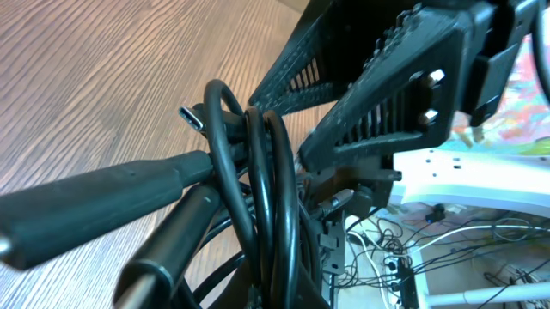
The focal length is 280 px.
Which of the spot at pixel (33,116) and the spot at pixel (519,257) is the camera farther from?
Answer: the spot at pixel (519,257)
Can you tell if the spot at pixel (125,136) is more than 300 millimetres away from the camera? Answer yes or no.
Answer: yes
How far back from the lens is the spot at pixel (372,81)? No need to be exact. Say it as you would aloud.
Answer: one hundred eleven millimetres
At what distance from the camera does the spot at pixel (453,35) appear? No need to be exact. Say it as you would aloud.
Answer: one hundred three millimetres
